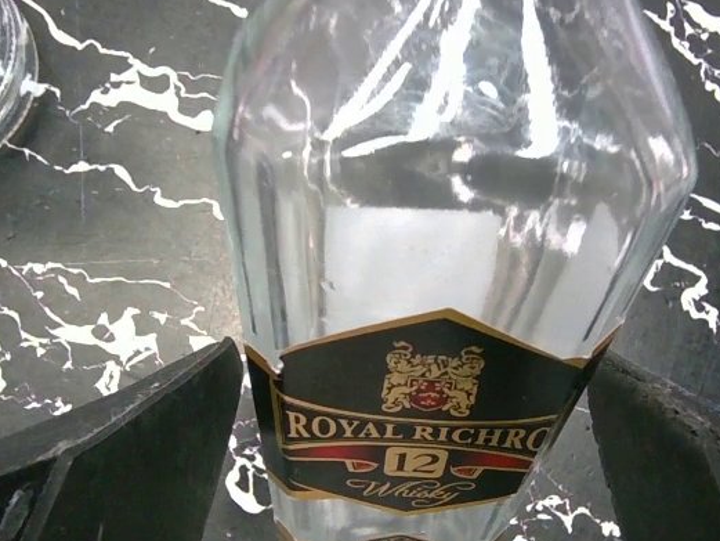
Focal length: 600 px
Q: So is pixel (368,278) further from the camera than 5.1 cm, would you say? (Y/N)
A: Y.
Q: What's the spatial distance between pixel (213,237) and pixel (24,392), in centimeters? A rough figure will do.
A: About 9 cm.
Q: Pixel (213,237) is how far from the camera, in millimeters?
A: About 256 mm.
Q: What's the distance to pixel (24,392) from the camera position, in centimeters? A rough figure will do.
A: About 24 cm.
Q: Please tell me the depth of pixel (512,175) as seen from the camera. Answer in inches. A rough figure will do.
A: About 3 in.
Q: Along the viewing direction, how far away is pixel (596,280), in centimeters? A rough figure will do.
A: About 8 cm.
